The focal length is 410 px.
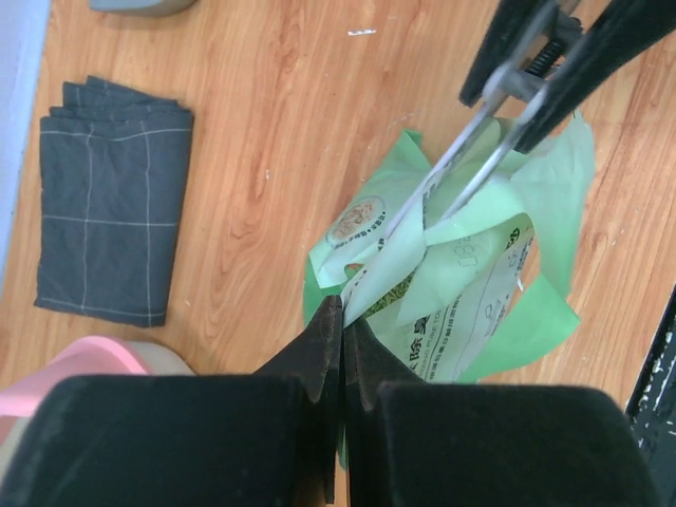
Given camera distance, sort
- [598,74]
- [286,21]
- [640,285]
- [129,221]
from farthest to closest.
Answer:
[129,221] > [286,21] > [640,285] > [598,74]

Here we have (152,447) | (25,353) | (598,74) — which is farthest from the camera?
(25,353)

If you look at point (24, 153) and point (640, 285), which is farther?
point (24, 153)

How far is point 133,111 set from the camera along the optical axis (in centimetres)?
43.0

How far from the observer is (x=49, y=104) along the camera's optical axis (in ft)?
1.65

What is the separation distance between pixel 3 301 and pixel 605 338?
69.7 cm

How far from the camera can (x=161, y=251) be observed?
43.3cm

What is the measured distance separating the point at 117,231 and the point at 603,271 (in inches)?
18.20

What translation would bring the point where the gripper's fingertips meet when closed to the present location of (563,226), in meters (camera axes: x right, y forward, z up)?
(0.084, 0.006, 0.030)

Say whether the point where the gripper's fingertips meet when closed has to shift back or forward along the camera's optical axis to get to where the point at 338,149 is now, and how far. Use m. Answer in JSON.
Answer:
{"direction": "forward", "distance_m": 0.232}

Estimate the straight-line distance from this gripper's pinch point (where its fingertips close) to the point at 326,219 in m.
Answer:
0.24

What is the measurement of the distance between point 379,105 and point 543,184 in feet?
0.80

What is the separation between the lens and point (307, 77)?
389 mm

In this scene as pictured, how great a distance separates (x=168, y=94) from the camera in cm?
44.3

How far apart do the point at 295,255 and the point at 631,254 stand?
0.28 metres

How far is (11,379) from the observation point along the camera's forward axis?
547 mm

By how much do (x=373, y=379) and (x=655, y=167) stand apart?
327mm

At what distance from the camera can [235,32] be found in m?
0.41

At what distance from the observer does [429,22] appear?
0.35 m

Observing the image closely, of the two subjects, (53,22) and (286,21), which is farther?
(53,22)

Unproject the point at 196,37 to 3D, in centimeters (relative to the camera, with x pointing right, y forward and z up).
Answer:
(-15.5, 42.8, 23.0)

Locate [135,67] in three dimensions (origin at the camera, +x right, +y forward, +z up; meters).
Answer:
(-0.234, 0.457, 0.213)

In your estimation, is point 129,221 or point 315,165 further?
point 129,221

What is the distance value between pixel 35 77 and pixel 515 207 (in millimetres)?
622

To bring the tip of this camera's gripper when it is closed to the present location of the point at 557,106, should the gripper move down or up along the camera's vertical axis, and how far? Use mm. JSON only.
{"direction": "up", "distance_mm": 59}

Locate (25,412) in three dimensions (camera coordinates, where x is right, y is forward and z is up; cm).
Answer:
(-24.1, 30.8, -11.7)

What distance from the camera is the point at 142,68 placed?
45.4cm
